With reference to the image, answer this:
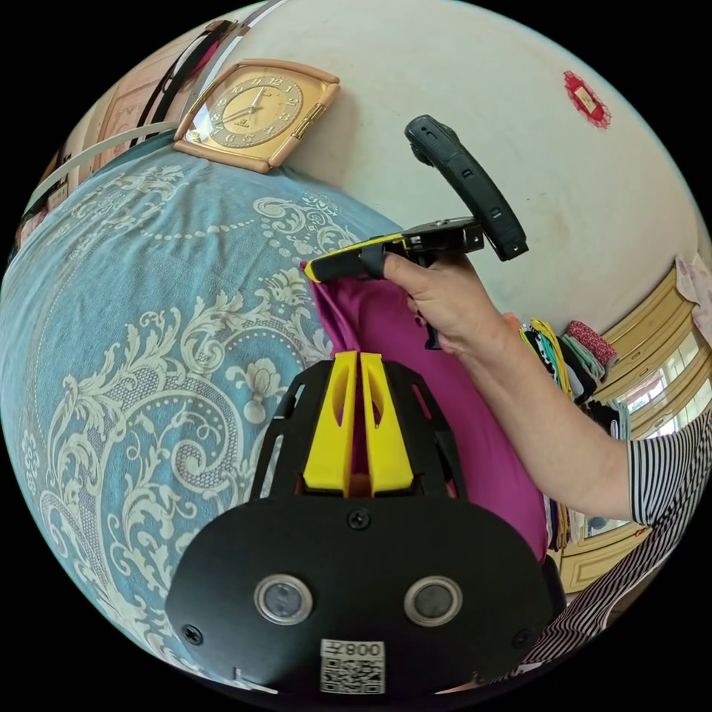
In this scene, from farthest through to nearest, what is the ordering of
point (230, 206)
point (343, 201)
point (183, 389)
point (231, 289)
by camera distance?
point (343, 201) > point (230, 206) > point (231, 289) > point (183, 389)

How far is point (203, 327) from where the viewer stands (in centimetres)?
19.1

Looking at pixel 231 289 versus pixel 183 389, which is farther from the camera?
pixel 231 289

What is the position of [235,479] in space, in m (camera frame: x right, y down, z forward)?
(-0.108, 0.102, 0.147)

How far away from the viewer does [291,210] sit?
1.295 feet

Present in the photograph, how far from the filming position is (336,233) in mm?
441

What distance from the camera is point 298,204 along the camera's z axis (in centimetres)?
42.5

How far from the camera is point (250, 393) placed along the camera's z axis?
0.191 metres

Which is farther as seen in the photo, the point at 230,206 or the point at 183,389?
the point at 230,206

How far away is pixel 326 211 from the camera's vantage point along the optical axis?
1.556 ft

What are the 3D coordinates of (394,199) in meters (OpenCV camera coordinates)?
(0.141, -0.634, 0.661)

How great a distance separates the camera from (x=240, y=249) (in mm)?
269

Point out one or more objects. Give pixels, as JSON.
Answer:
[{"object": "blue patterned bed cover", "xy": [148, 297]}, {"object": "magenta short sleeve shirt", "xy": [475, 437]}, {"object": "gold-faced clock", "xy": [256, 111]}]

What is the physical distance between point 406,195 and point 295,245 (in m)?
0.608

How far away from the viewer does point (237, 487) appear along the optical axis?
14.5 centimetres

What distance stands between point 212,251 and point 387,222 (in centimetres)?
64.2

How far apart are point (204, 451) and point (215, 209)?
0.415 metres
